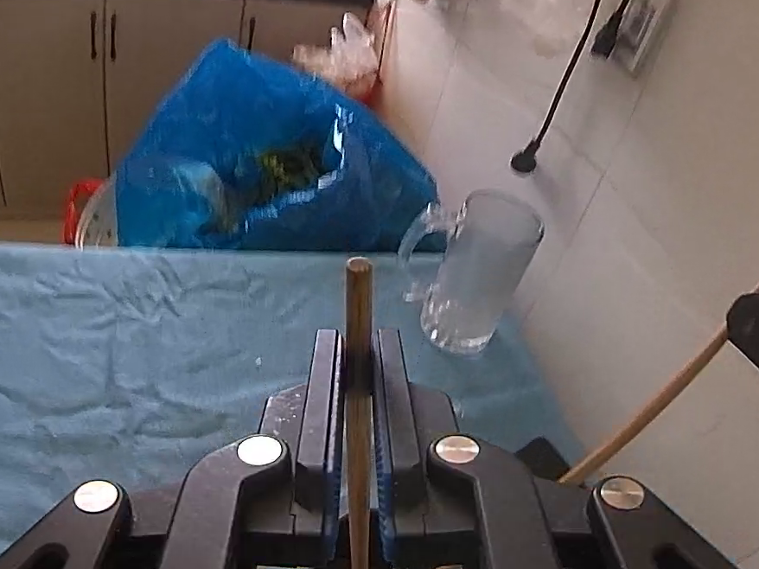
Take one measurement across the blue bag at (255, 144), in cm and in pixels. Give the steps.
Real size: about 39.9 cm
Endpoints: (137, 141), (407, 150)
Apparent size = sqrt((407 - 137)^2 + (150 - 141)^2) = 270 px
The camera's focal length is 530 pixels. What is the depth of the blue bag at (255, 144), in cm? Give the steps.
Depth = focal length * real size / apparent size = 530 * 39.9 / 270 = 78.3 cm
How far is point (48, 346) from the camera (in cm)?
41.4
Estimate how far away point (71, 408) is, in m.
0.373
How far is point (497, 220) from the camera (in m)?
0.476
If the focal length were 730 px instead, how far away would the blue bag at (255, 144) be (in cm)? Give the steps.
Depth = focal length * real size / apparent size = 730 * 39.9 / 270 = 107.9 cm
